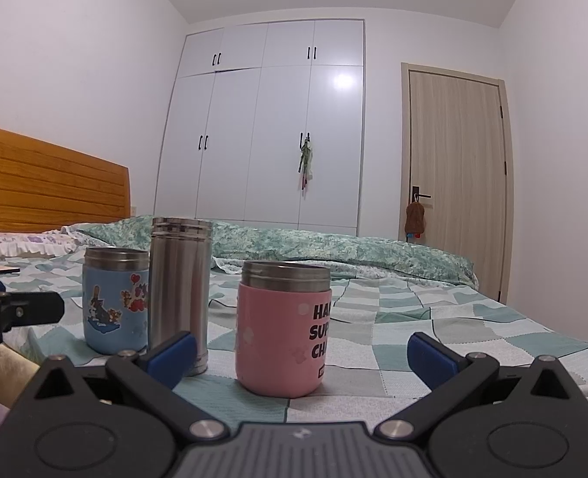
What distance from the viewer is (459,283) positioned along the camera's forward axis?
1071mm

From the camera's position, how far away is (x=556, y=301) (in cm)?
144.0

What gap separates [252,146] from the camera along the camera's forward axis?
2.492 m

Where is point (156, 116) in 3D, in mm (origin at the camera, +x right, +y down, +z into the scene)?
(-1217, -1098, 2532)

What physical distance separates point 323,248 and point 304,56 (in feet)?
6.663

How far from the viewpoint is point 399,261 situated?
1109 millimetres

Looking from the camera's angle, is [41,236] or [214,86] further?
[214,86]

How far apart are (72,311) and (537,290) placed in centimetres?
236.3

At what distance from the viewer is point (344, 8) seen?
238.7 cm

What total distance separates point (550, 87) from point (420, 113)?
1.066 m

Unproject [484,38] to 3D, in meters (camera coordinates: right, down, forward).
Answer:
(1.696, -1.866, 2.137)

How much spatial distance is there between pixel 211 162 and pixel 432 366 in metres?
2.651

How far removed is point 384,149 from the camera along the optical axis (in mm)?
2299

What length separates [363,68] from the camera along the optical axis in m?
2.343

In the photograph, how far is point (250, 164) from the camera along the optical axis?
98.03 inches

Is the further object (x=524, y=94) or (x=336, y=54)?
(x=336, y=54)

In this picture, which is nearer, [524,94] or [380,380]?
[380,380]

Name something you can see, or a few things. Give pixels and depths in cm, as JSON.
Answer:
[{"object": "pink cup", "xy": [282, 329], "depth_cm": 24.5}, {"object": "tall steel cup", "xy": [179, 288], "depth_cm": 27.7}, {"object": "blue cartoon cup", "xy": [115, 301], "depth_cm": 29.2}, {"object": "wooden door", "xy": [454, 179], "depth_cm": 219.2}, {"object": "white wardrobe", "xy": [277, 127], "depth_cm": 246.0}, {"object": "wooden headboard", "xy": [38, 188], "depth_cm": 133.5}]
